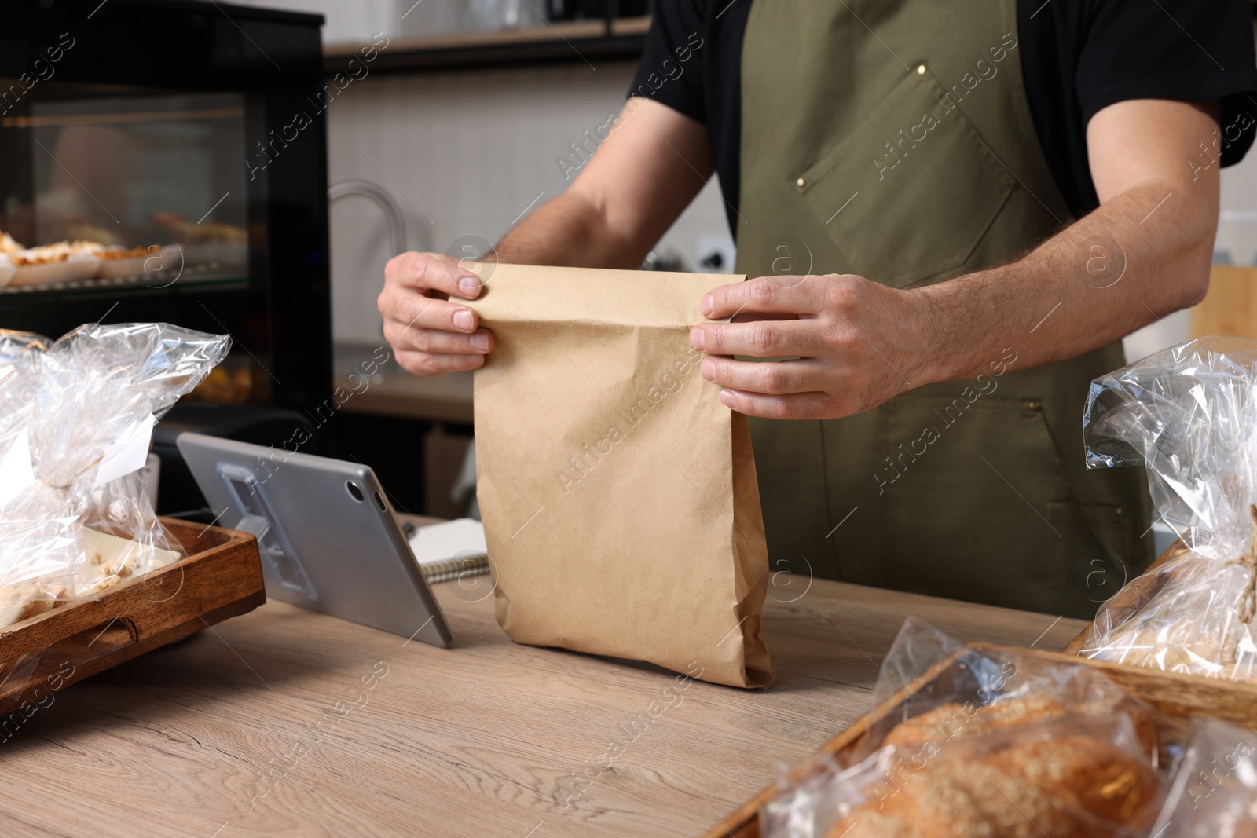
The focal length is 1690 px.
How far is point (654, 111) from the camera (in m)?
1.763
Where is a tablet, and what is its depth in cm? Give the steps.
Pixel: (320, 534)
Endpoints: (181, 433), (450, 637)
Size in pixels = √((450 - 181)² + (637 - 433)²) = 338 px
Physical size ≈ 25.8 cm
Depth = focal length · physical size / size in pixels = 1690 · 25.8 / 338 = 129.0 cm
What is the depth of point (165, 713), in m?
1.186
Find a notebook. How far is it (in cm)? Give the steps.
Pixel: (450, 549)
Endpoints: (412, 550), (485, 548)
Size in pixels = √((485 - 412)² + (550 - 548)²) = 73 px
Physical size ≈ 6.5 cm
Depth = focal length · physical size / size in pixels = 1690 · 6.5 / 73 = 150.5 cm
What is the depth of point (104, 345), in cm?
123.8
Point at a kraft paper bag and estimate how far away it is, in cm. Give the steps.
Pixel: (617, 473)
Endpoints: (550, 269), (685, 672)
Size in pixels = √((685 - 550)² + (672 - 269)²) = 425 px
Physical size ≈ 30.0 cm
Depth = focal length · physical size / size in pixels = 1690 · 30.0 / 425 = 119.3 cm
